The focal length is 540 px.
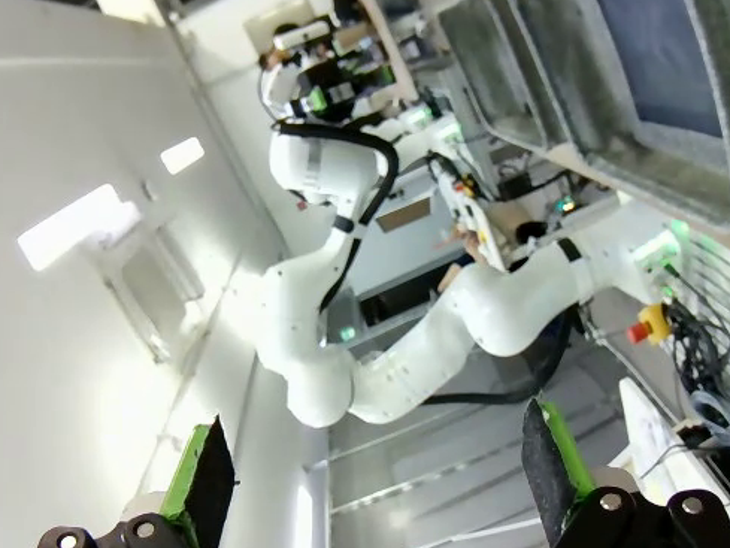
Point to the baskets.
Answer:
(720, 133)

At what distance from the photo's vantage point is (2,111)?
216.2 centimetres

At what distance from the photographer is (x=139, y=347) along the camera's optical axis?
2573 mm

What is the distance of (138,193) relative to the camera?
326.1 cm

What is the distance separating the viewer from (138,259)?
2865 millimetres

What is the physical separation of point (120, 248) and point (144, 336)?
517 mm

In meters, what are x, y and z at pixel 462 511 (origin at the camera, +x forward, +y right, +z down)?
(3.216, 0.621, 1.504)

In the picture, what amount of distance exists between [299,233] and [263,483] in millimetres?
3316

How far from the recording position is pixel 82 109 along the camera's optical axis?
296.0 centimetres

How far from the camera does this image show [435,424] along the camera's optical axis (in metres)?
4.008

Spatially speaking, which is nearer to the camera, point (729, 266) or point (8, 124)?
point (729, 266)

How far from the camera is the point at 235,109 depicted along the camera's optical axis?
5.601m

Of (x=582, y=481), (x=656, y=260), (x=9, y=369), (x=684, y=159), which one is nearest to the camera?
(x=582, y=481)

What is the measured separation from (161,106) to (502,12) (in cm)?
435.0

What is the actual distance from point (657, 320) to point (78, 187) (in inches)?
107.26

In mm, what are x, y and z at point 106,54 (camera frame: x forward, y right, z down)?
(3582, -1939, -1666)

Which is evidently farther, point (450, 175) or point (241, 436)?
point (241, 436)

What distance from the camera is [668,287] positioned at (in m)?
0.848
